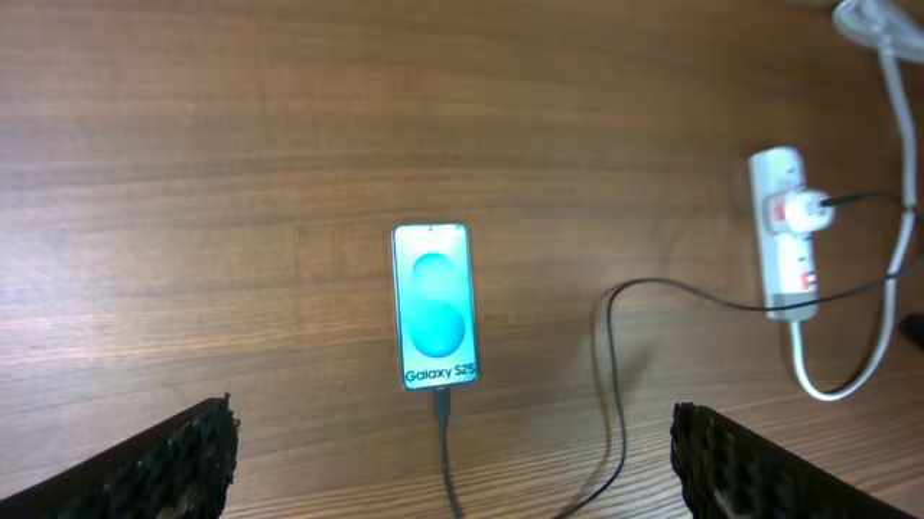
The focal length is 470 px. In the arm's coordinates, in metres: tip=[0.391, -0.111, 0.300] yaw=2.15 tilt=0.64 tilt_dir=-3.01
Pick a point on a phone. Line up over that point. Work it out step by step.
Phone: at (435, 290)
Going straight down, the gripper lands at: (345, 338)
Error right in the image ≈ 0.078 m
Error up in the image ≈ 0.043 m
Image right, in the arm's axes = (cos(yaw), sin(yaw)) = (cos(2.15), sin(2.15)) = (-0.547, 0.837)
Image up, in the arm's axes = (-sin(yaw), cos(yaw)) = (-0.837, -0.547)
Move = error right * image right + error up * image up = 0.078 * (-0.547, 0.837) + 0.043 * (-0.837, -0.547) = (-0.079, 0.042) m
Target = tip + move = (0.391, -0.111) + (-0.079, 0.042) = (0.312, -0.069) m
Distance to move = sqrt((-0.079)^2 + 0.042^2) = 0.089 m
Lined up to begin with (within 0.02 m)? 0.089 >= 0.02, so no
